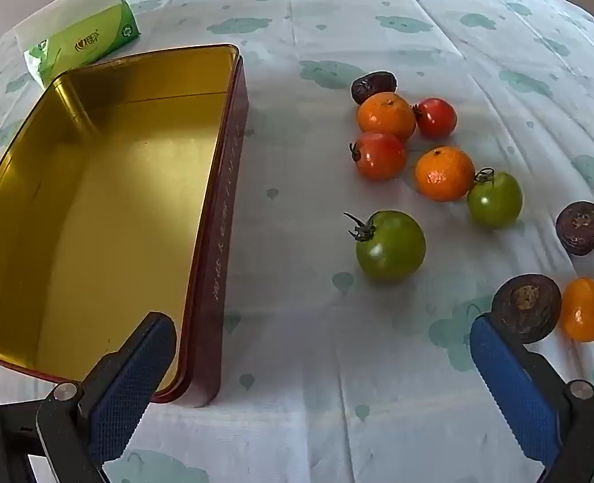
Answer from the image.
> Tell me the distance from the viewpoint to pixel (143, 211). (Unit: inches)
8.6 in
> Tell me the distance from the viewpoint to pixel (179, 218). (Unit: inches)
8.5 in
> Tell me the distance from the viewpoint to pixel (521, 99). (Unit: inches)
10.6 in
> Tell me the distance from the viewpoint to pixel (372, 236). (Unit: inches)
6.8 in
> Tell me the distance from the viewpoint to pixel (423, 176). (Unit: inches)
7.9 in
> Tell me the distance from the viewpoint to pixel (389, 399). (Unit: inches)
6.3 in
